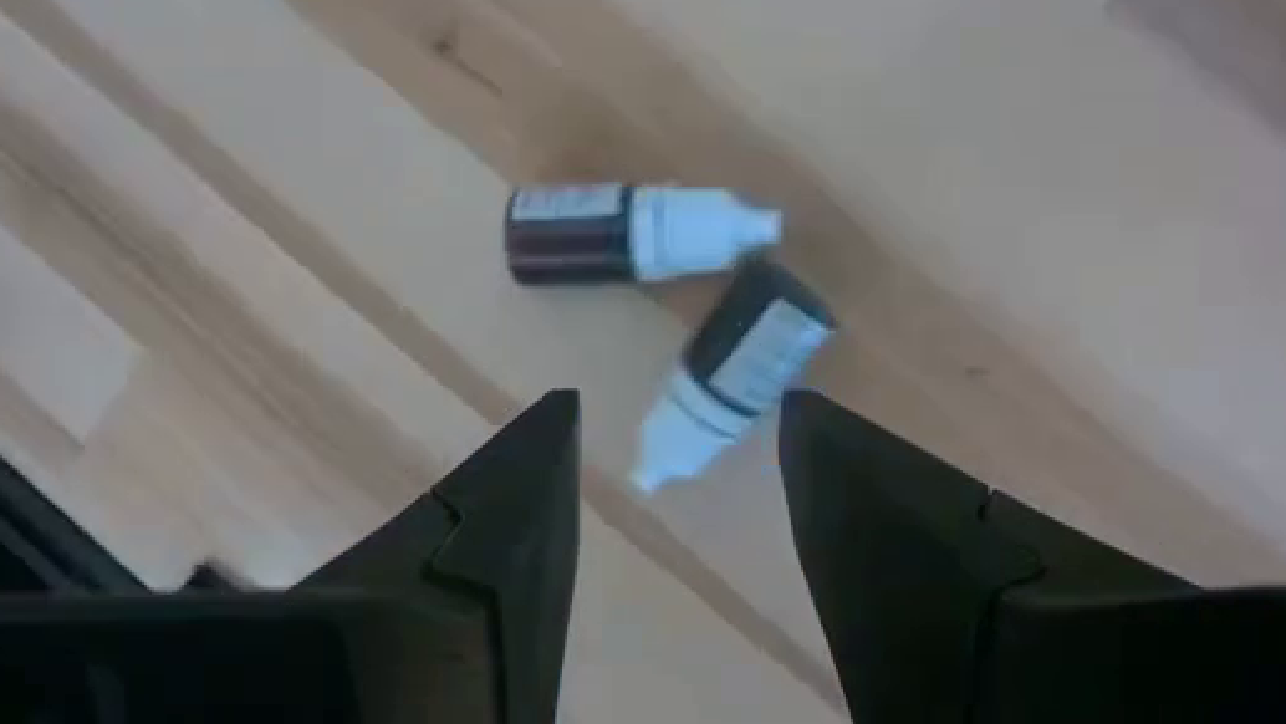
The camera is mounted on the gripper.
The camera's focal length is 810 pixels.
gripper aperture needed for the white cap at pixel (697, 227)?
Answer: 1.5 centimetres.
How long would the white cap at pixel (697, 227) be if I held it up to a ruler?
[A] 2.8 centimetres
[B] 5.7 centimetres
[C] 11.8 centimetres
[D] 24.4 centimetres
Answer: [A]
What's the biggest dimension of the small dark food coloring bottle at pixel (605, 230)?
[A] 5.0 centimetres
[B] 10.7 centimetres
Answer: [A]
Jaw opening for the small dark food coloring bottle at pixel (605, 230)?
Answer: 1.6 centimetres.
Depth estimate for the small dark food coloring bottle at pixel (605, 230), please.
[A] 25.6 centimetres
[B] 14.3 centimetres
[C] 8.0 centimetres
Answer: [B]
